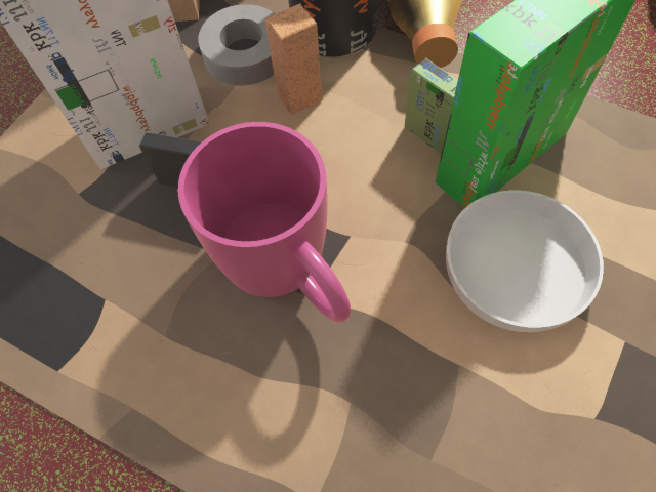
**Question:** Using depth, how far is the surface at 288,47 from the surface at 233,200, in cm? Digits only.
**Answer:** 10.1

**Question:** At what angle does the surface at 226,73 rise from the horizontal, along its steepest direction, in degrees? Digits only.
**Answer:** 90

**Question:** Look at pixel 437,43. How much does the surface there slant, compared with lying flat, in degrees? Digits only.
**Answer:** 90

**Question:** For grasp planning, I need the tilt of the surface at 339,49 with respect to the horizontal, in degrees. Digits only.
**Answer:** 90

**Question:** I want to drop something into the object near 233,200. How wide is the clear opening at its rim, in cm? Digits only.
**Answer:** 7.0

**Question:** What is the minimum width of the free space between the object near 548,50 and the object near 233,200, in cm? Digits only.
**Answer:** 7.9

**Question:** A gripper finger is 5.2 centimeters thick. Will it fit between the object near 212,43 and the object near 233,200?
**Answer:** Yes.

